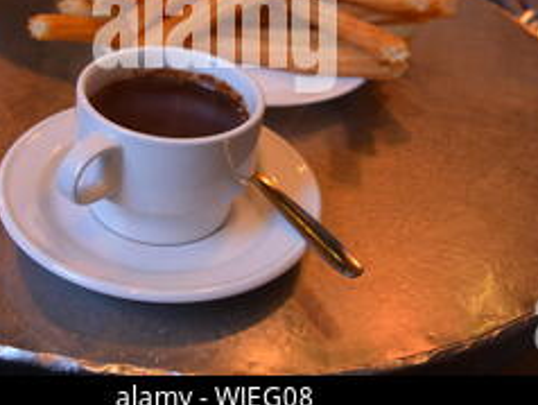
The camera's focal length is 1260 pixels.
> Does the white ceramic cup seen at (159, 164) stretch wider than 4.6 centimetres?
yes
> How far back from the lens is the white ceramic cup seen at (159, 164)? A rough figure will do. Write numbers in words.
fifty-nine centimetres
